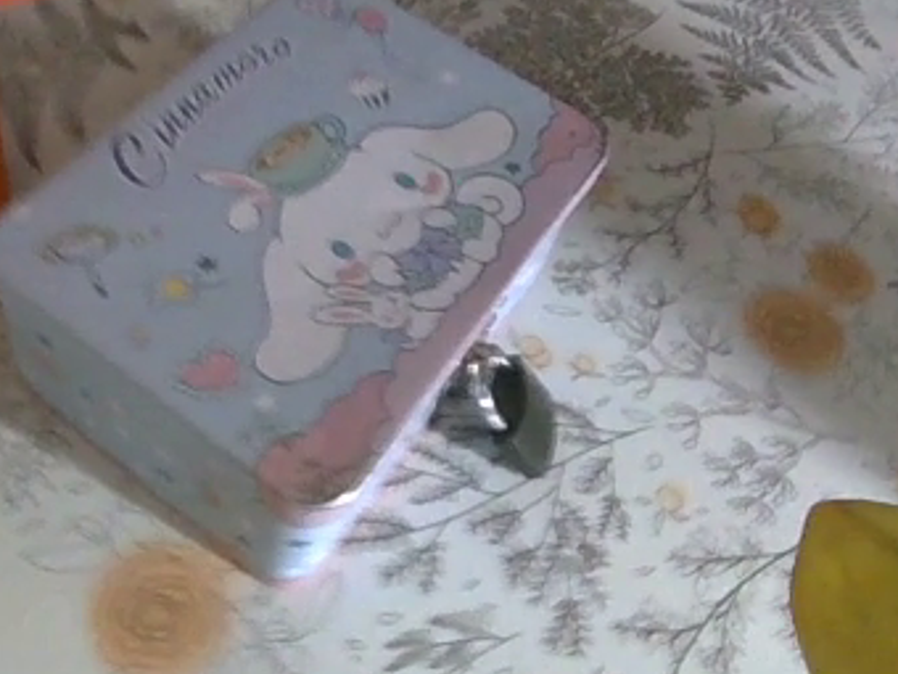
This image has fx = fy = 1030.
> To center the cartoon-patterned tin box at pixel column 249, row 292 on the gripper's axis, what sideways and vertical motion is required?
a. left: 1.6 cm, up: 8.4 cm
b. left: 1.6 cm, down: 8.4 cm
b
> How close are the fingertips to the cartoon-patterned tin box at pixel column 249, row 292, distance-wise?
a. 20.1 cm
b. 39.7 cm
a
